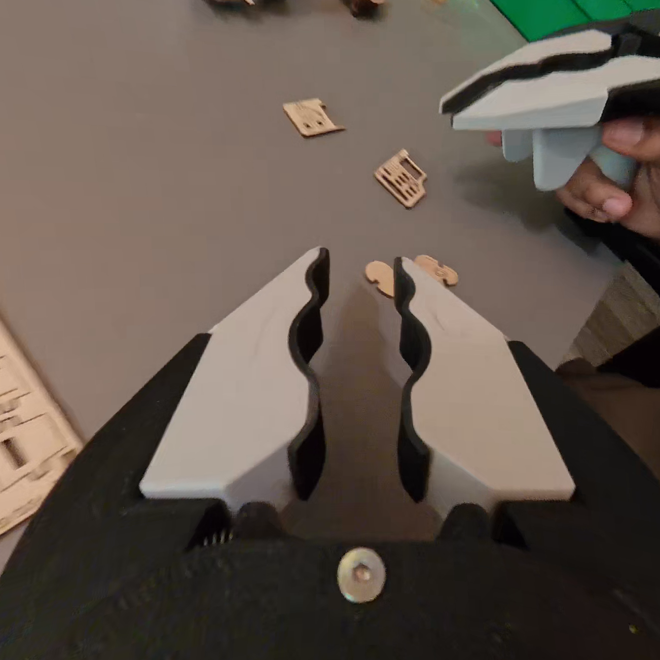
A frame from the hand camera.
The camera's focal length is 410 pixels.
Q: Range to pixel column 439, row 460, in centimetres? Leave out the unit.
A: 6.9
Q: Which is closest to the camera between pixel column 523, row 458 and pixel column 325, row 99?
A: pixel column 523, row 458
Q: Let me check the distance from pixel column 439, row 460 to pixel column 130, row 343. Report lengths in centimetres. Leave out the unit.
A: 12.6
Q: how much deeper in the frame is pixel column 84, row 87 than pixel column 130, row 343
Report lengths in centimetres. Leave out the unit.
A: 2.8
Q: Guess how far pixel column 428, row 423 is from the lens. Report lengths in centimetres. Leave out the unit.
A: 7.5
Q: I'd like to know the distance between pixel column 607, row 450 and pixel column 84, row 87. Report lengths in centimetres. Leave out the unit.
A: 23.3
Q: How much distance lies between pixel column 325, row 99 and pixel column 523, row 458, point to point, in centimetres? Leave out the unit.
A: 23.9
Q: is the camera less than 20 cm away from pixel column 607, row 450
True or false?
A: true
